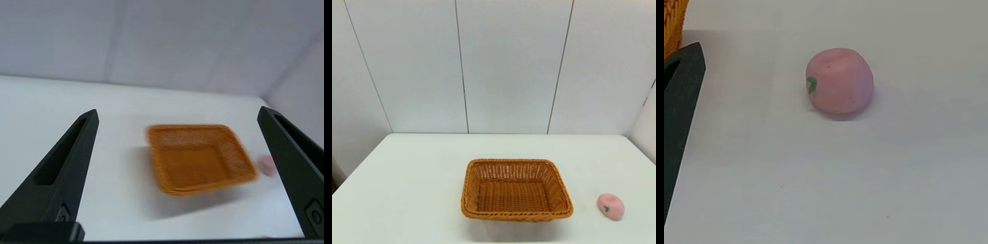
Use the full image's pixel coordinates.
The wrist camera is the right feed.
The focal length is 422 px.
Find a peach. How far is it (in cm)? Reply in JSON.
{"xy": [839, 80], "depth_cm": 37.2}
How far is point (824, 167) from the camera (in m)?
0.357
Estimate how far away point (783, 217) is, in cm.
32.1
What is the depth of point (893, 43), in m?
0.493
